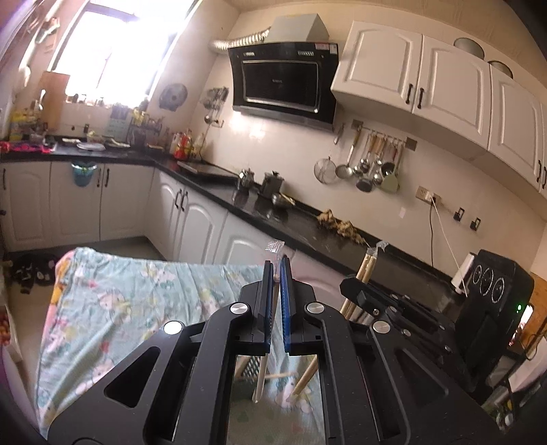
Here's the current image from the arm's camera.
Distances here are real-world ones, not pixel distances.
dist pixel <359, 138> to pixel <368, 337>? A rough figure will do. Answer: I'd say 53 inches.
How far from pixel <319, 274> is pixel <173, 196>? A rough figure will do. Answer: They're about 40 inches apart.
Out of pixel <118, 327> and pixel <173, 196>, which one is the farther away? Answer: Pixel <173, 196>.
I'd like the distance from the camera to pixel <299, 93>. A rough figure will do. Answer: About 47 inches from the camera.
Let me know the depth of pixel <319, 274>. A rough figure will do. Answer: About 31 inches.
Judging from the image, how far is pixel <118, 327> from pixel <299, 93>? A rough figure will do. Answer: My estimate is 57 inches.
